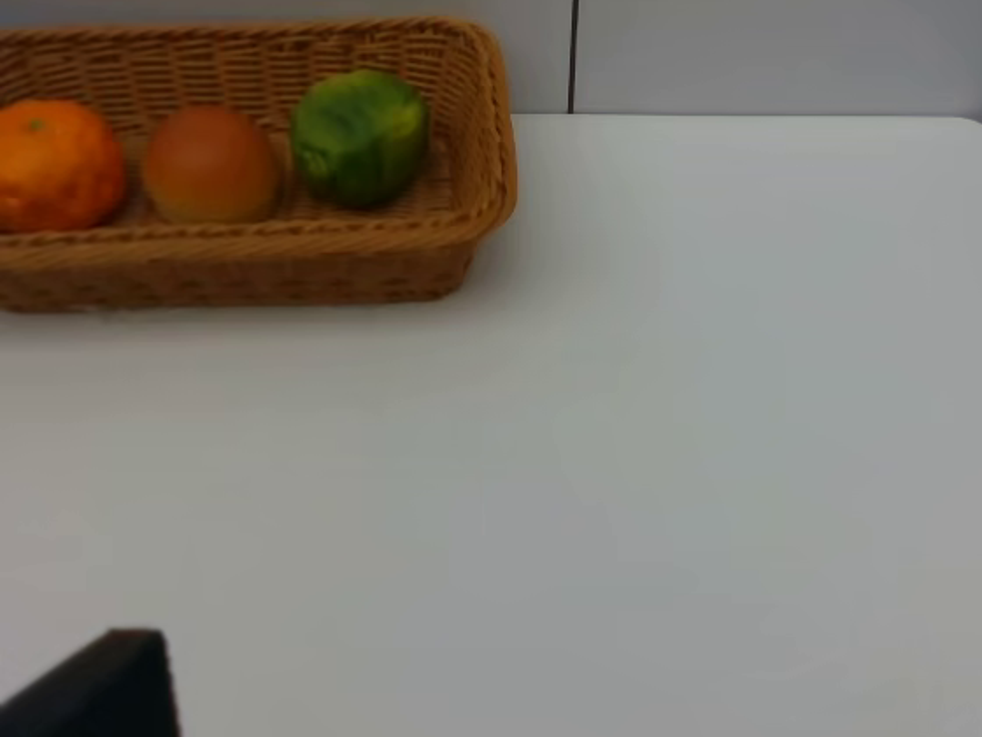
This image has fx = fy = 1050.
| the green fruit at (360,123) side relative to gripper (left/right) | left |
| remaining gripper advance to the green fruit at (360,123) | 42.9 cm |
